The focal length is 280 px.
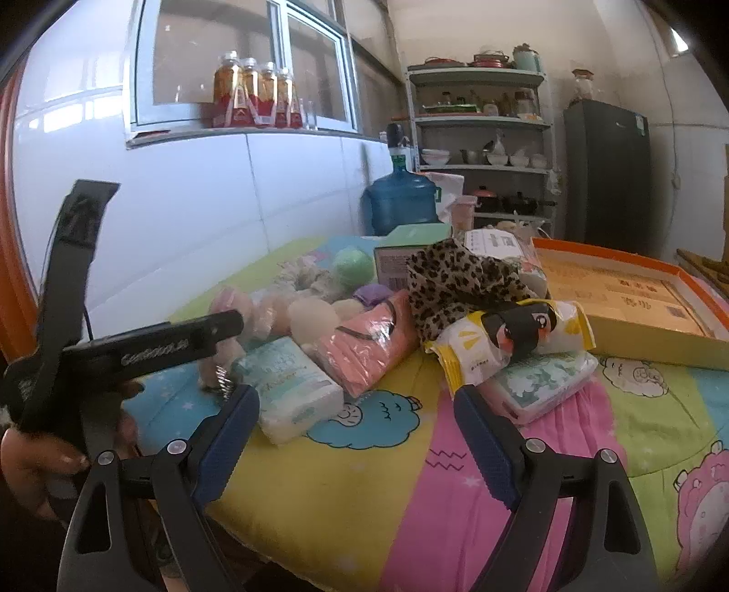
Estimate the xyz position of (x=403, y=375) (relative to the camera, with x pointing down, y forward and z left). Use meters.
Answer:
(0.046, 0.195, -0.032)

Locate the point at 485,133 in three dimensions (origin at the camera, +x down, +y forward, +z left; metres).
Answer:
(-1.348, 1.658, -0.957)

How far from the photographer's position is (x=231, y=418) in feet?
0.28

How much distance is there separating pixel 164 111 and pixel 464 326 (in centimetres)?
58.2

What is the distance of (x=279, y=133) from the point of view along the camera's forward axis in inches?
20.74

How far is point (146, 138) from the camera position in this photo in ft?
0.84

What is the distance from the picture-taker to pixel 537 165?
1.43m

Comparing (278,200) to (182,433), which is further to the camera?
(278,200)

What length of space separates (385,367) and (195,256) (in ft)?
1.20

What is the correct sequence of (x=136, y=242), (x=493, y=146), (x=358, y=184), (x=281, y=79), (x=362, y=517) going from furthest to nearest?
(x=493, y=146), (x=358, y=184), (x=281, y=79), (x=136, y=242), (x=362, y=517)

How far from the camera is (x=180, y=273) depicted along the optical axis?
0.36 metres

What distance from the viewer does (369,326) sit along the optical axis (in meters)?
0.20

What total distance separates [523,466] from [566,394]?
0.334ft

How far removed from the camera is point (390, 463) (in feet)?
0.44

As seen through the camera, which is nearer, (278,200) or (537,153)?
(278,200)

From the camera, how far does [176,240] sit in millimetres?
349

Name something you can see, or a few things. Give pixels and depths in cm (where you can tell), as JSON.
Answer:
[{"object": "pink packet", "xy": [369, 346], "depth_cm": 18.6}, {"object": "tissue pack", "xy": [287, 378], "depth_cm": 16.3}, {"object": "orange-rimmed cardboard box", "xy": [638, 296]}, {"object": "yellow wipes pack", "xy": [510, 337], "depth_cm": 13.8}]

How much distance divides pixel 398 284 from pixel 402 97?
7.531 feet
